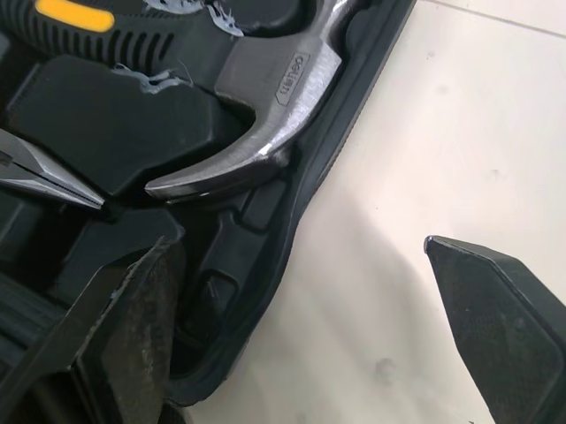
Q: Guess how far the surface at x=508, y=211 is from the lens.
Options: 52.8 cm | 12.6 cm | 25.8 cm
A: 12.6 cm
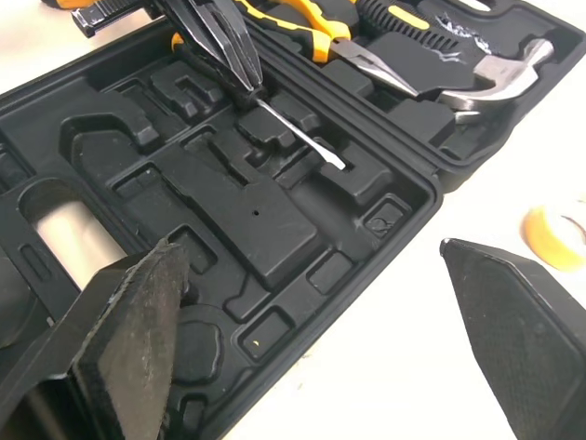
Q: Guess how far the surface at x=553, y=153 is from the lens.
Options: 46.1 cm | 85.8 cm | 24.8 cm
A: 24.8 cm
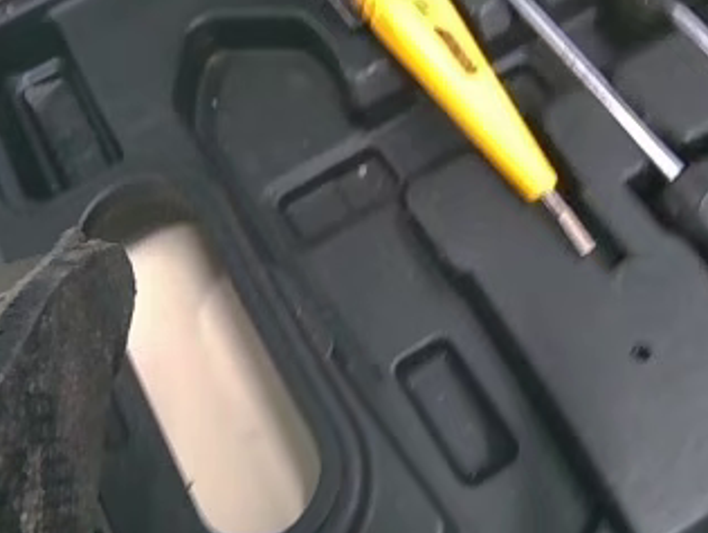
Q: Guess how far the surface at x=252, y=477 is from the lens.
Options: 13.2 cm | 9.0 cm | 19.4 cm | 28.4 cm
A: 19.4 cm
